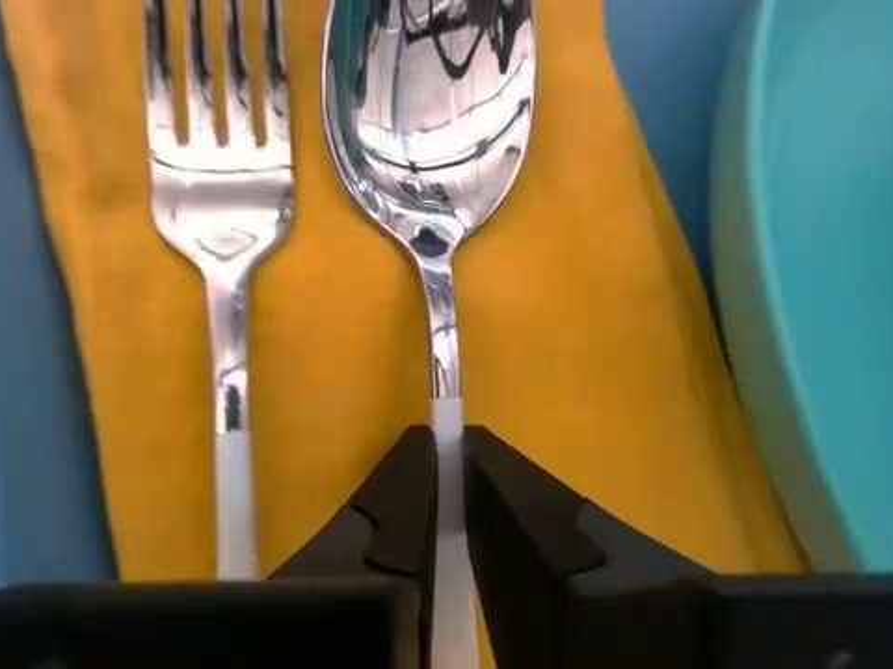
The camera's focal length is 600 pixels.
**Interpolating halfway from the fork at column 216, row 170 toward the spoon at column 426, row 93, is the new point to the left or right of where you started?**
right

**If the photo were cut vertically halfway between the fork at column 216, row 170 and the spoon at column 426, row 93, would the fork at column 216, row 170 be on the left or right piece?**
left

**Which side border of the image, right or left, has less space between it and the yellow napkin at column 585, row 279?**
right

